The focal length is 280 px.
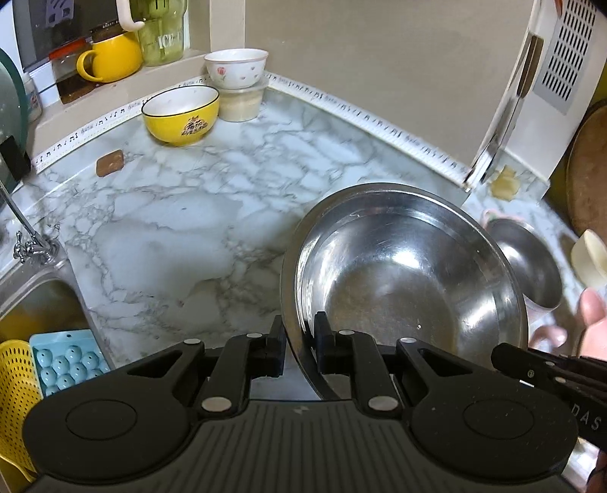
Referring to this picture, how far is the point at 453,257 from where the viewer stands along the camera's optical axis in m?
0.201

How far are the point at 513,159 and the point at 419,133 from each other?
0.901ft

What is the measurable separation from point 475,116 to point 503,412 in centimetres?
35.0

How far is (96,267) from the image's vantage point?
10.76 inches

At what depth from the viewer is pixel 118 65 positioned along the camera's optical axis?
320mm

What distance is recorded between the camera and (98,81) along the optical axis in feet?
1.044

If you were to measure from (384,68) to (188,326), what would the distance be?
15.77 inches

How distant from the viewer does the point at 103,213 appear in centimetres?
32.3

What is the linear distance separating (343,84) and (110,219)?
1.291 ft

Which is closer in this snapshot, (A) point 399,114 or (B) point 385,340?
(B) point 385,340

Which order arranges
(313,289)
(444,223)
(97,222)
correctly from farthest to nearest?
(97,222), (444,223), (313,289)

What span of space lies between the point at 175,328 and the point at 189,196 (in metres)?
0.181

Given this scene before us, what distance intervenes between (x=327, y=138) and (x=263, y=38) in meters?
0.243

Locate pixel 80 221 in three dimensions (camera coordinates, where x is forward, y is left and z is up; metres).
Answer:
(0.312, 0.311, 0.044)

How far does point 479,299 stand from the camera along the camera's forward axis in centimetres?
18.8

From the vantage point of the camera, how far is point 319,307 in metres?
0.171

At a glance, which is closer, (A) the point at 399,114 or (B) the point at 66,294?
(B) the point at 66,294

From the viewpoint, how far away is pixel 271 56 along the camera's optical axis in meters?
0.442

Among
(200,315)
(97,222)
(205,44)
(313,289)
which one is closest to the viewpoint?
(313,289)

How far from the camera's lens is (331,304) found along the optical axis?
0.585ft

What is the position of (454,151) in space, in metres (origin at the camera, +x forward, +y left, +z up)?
(0.325, -0.207, 0.137)

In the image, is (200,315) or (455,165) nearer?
(200,315)

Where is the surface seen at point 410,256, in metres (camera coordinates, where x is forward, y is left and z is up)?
(0.206, -0.084, -0.003)
